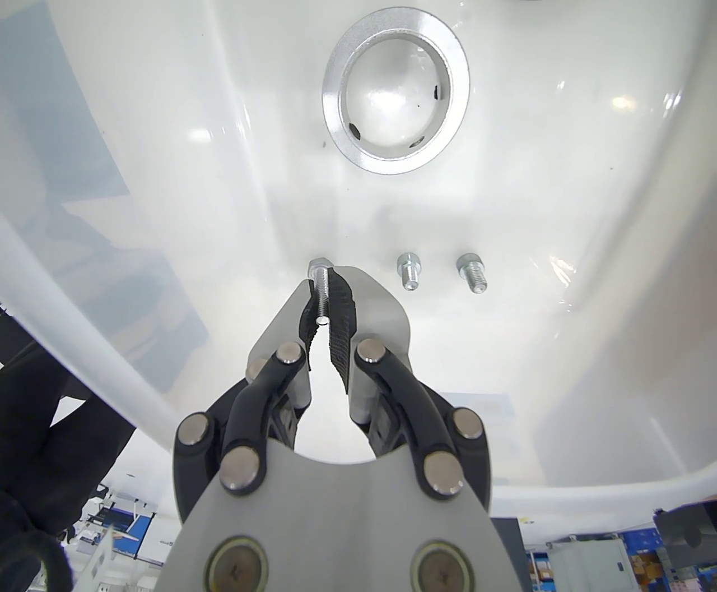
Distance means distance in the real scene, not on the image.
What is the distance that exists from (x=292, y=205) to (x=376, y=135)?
0.167ft

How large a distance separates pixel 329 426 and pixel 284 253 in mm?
225

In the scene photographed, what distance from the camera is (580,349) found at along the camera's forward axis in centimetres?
17.4

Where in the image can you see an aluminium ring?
(391, 161)

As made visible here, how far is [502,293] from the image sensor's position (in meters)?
0.15

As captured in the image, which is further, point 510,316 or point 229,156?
point 510,316

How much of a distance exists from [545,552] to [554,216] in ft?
24.03

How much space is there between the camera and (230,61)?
98mm

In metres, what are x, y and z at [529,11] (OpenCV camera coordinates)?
(0.061, -0.091, 0.079)

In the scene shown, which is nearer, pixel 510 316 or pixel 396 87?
pixel 396 87

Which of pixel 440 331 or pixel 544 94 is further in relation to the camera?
pixel 440 331

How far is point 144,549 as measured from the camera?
4.82m

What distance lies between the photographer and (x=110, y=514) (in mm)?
4681

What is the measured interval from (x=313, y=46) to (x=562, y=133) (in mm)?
101

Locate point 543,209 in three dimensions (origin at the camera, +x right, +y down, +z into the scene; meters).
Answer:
(0.092, -0.036, 0.121)

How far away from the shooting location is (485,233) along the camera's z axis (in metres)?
0.13

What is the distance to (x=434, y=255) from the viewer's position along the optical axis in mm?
143

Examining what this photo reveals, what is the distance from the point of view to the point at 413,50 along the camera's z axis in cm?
9.0

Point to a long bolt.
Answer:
[320, 289]
